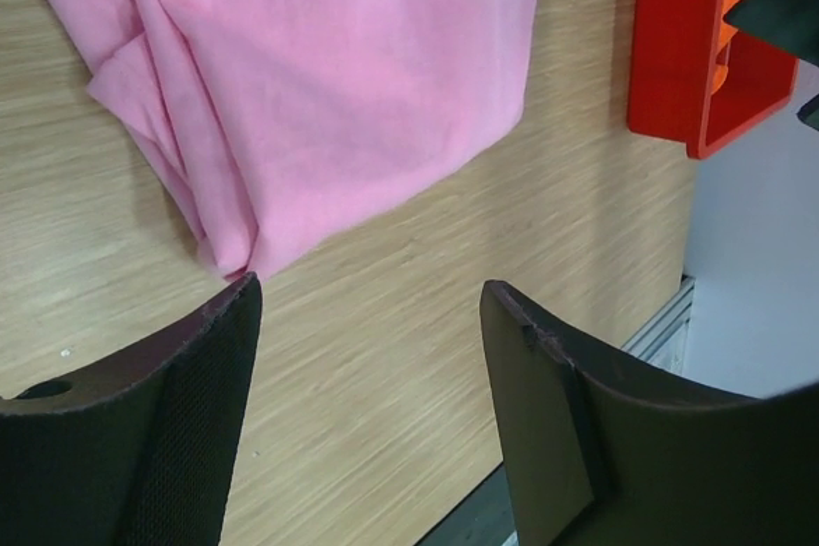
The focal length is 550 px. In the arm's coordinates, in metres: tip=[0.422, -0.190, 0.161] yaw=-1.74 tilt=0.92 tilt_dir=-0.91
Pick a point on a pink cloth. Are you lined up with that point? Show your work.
Pink cloth: pixel (306, 48)
Going straight down, the gripper lands at: (196, 210)
Offset right in the picture ≈ 0.058 m
Offset up in the picture ≈ 0.068 m
Picture right, in the arm's axes = (cos(yaw), sin(yaw)) = (cos(-1.74), sin(-1.74)) = (-0.168, -0.986)
Picture up, in the arm's axes = (-sin(yaw), cos(yaw)) = (0.986, -0.168)
Move = offset right × picture right + offset up × picture up = 0.058 × (-0.168, -0.986) + 0.068 × (0.986, -0.168) = (0.057, -0.069) m
Goal = tip + move = (0.422, -0.190) + (0.057, -0.069) = (0.479, -0.259) m
Length of the move = √(0.057² + (-0.069)²) = 0.089 m
Lined up (within 0.02 m)? 0.089 ≥ 0.02, so no
